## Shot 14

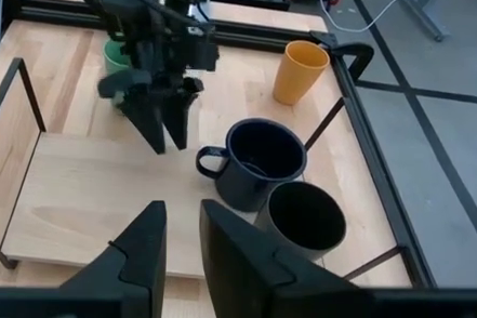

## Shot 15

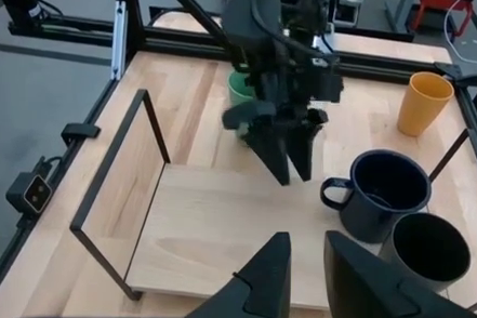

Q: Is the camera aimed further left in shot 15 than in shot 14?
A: Yes
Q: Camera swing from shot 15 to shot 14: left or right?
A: Right
